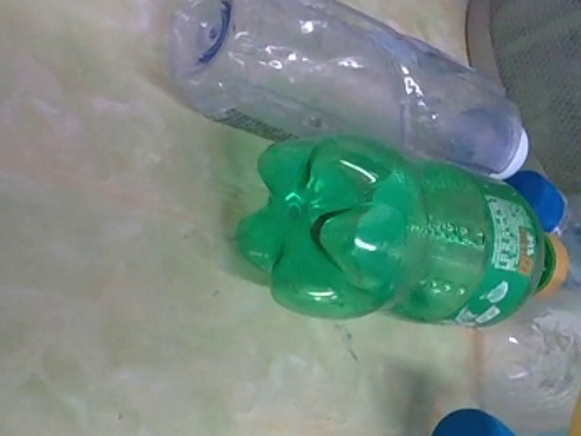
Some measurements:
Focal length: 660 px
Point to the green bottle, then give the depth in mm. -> (394, 238), 197 mm
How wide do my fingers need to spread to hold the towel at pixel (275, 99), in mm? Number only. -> no towel in view
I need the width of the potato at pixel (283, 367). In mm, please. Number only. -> potato not visible
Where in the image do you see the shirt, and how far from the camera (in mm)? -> can't see any shirt
